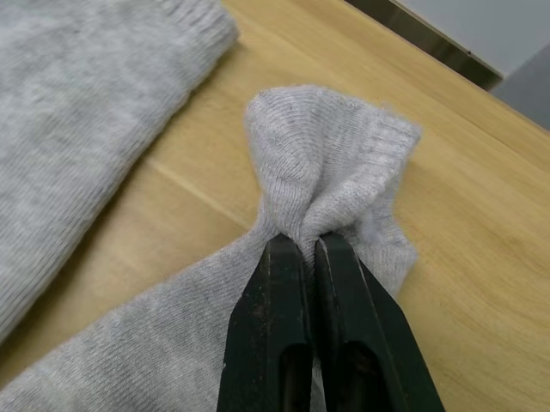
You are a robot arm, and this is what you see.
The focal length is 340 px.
22 cm — is the outermost grey sock at (326, 181) closer than that to the camera? Yes or no?
yes
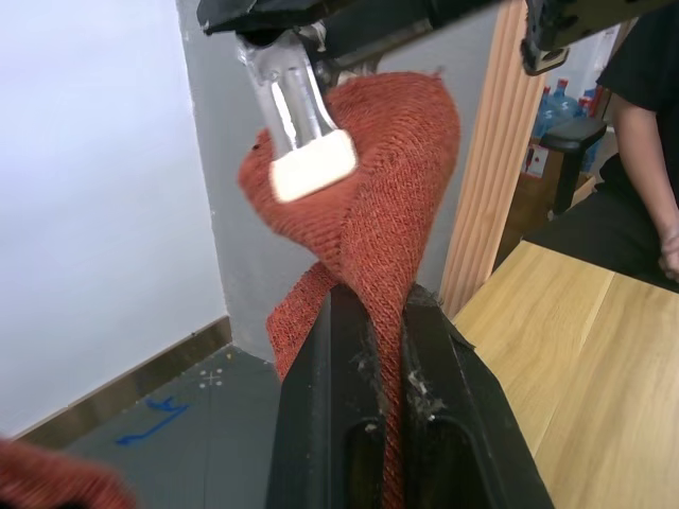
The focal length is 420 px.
9 cm — is the spot at (368, 91) closer than that to the camera? Yes or no?
no
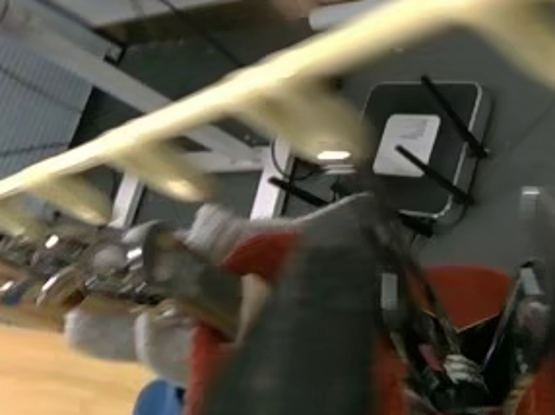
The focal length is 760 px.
5 cm — is the metal clip at (460, 363) closer than that to the camera? Yes or no?
no
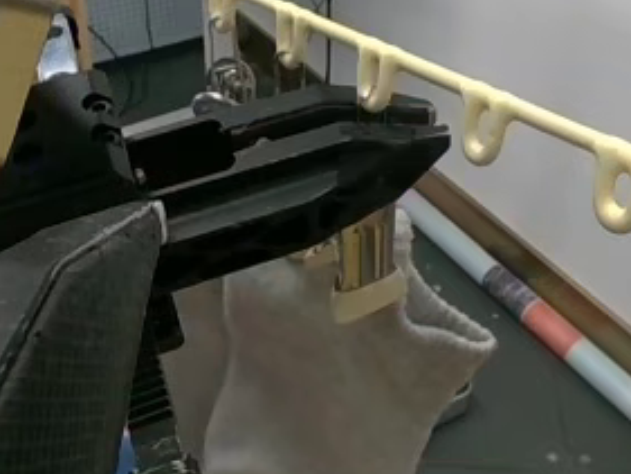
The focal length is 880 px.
3.8 cm — is the spot at (43, 362) closer than that to the camera? Yes or no?
no
